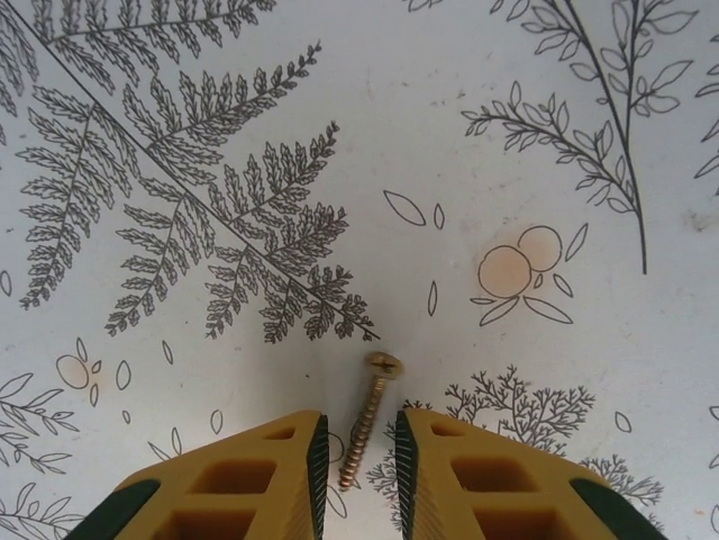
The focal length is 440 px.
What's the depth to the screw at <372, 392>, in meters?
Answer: 0.091 m
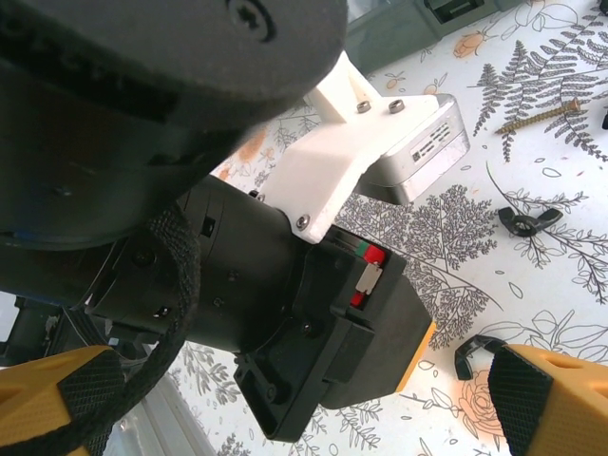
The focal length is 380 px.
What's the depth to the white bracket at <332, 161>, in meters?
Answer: 0.133 m
